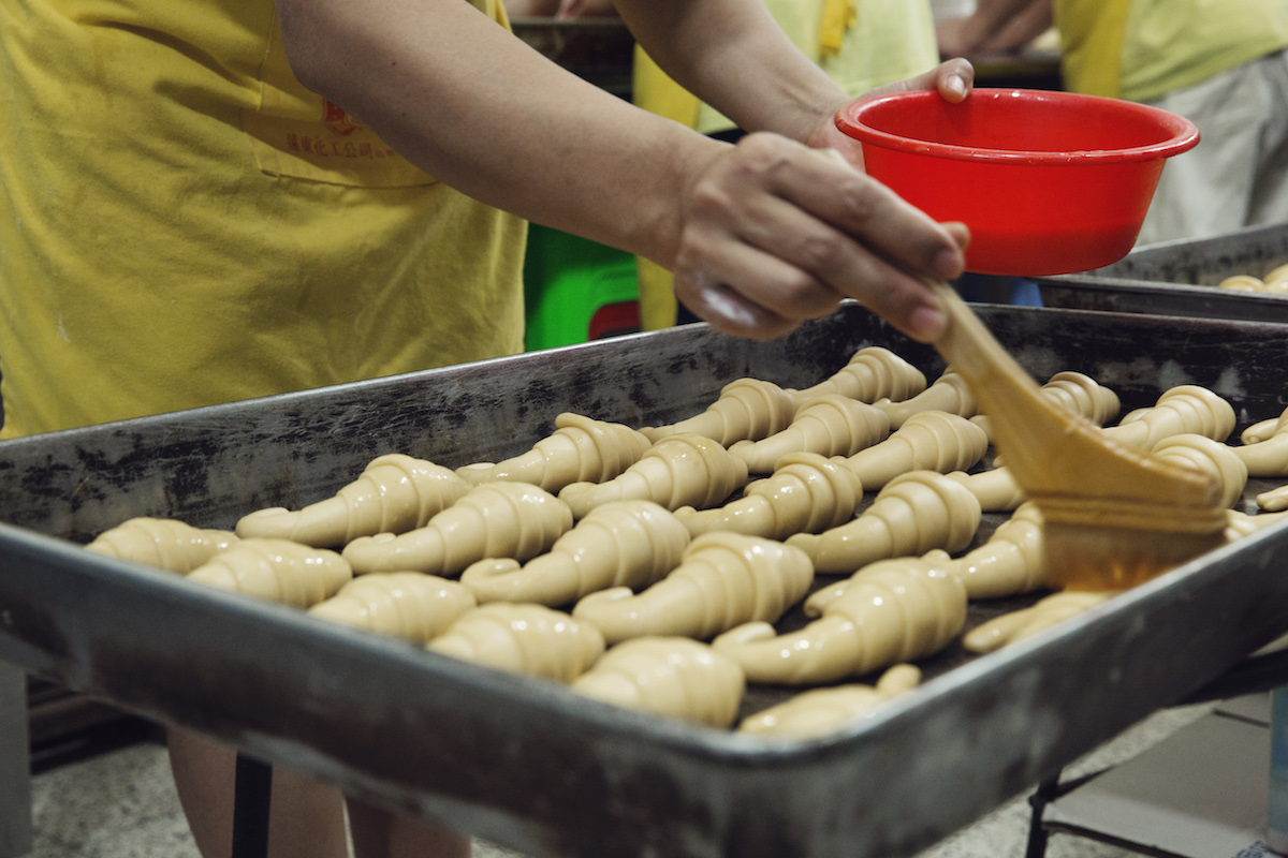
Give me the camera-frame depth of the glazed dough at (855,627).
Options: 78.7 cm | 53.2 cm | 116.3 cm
78.7 cm
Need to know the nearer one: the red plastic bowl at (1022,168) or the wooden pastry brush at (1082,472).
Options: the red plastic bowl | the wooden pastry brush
the wooden pastry brush
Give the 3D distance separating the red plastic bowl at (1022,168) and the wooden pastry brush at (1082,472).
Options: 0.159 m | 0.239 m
0.239 m
